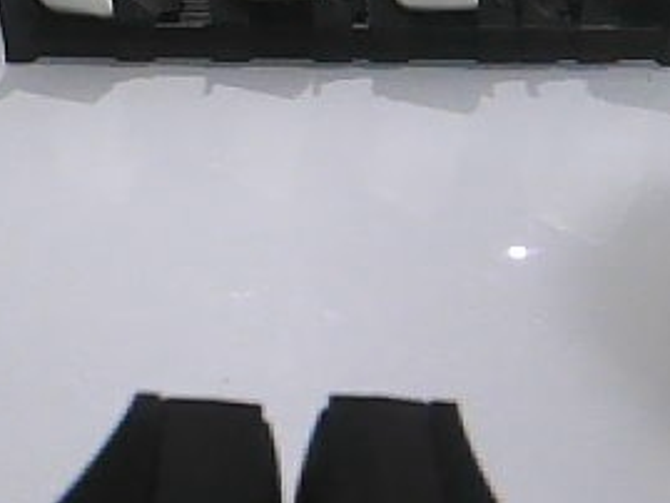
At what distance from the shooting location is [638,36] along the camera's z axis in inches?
27.63

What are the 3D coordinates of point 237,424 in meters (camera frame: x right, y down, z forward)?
(-0.009, 0.016, 0.110)

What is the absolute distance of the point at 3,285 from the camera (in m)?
0.55

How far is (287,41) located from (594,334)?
0.931 ft

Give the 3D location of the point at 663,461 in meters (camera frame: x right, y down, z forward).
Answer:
(0.121, 0.077, 0.458)

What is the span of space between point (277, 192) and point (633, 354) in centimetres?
19.4

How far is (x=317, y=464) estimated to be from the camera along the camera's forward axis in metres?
0.11

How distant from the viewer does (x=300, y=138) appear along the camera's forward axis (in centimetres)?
64.7

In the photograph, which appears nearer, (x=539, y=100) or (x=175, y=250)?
(x=175, y=250)

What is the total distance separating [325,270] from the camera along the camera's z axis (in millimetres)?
555

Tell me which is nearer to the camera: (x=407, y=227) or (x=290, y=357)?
(x=290, y=357)

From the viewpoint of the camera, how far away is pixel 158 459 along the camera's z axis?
0.10m

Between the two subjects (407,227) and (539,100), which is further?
(539,100)

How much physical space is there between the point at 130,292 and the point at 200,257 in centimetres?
3.9

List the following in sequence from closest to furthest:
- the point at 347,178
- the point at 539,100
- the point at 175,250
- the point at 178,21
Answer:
the point at 175,250
the point at 347,178
the point at 539,100
the point at 178,21

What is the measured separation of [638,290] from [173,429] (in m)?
0.46

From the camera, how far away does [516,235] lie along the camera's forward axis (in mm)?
576

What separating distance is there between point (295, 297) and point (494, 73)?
233 millimetres

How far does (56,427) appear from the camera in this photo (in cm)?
47.2

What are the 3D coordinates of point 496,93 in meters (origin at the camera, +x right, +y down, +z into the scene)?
(0.091, -0.089, 0.685)

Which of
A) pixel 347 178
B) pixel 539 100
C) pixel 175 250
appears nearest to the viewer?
pixel 175 250

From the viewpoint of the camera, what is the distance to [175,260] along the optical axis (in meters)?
0.56

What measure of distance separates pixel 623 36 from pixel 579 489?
1.110ft
